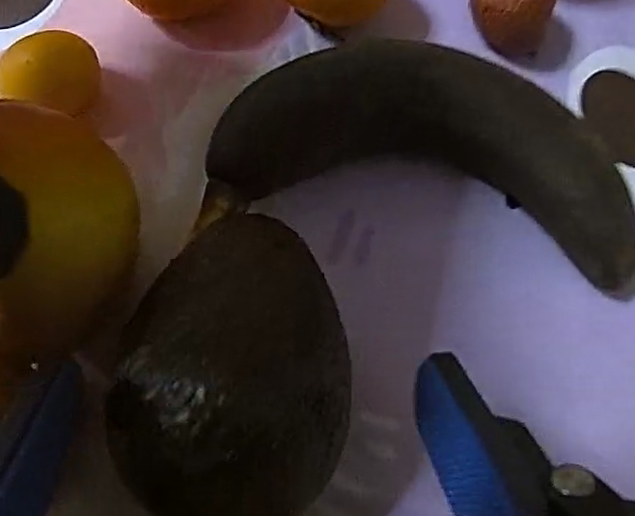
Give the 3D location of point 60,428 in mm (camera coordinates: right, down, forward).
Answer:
(-47, 33, 100)

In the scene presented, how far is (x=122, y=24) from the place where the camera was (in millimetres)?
198

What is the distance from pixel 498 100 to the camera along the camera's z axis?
0.161 meters

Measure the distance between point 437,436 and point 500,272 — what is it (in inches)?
3.04

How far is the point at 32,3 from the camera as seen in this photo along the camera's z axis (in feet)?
0.664

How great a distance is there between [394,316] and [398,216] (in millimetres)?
30

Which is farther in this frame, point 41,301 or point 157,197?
point 157,197

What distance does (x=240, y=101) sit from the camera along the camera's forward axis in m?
0.165

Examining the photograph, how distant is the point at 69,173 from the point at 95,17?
10.7cm

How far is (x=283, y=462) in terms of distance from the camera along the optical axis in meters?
0.114

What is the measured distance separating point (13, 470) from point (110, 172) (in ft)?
0.258

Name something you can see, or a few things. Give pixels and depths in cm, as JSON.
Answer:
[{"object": "cloth", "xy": [584, 303], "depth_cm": 17.0}, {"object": "avocado", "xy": [234, 377], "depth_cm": 11.4}]

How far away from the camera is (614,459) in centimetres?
15.7

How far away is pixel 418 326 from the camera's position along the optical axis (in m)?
0.168

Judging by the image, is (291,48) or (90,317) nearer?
(90,317)

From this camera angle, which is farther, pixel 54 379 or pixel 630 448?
pixel 630 448

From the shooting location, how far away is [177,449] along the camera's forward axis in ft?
0.360

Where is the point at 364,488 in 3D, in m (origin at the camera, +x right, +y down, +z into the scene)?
(0.014, 0.064, 0.155)
